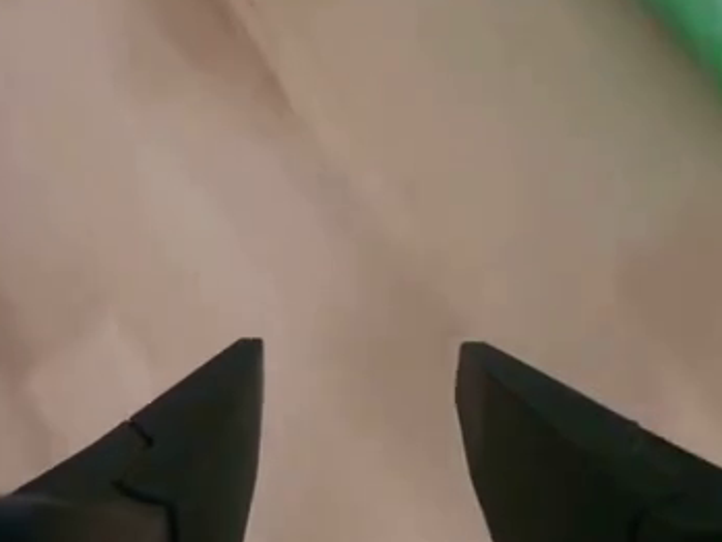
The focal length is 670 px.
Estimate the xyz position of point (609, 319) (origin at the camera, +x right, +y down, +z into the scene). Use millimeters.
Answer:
(74, 14, 207)

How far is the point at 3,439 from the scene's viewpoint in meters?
0.223

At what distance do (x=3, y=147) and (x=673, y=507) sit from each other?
0.803 feet

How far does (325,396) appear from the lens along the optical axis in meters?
0.213

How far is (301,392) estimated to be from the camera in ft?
0.703

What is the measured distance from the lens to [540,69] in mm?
218

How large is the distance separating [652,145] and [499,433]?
0.501ft

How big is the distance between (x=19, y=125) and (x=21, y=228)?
0.039m

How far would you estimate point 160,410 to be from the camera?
77 mm

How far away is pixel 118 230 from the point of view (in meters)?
0.227

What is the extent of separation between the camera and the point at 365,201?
219 millimetres

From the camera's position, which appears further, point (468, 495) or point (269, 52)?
point (269, 52)

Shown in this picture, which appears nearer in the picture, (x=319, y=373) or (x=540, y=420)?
(x=540, y=420)

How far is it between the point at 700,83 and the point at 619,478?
0.605ft

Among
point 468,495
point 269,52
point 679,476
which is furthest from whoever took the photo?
point 269,52

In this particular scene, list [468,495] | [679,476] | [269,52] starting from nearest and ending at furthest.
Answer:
[679,476] < [468,495] < [269,52]

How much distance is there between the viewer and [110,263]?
0.226m

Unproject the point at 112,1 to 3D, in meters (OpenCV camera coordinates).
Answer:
(-0.091, -0.099, 0.237)

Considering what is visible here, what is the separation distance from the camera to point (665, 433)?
20.2 centimetres

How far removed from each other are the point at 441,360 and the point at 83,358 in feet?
0.392

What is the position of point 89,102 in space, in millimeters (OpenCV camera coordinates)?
(-98, -61, 234)

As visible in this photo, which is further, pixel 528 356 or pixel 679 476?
pixel 528 356

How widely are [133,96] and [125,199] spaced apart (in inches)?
1.48
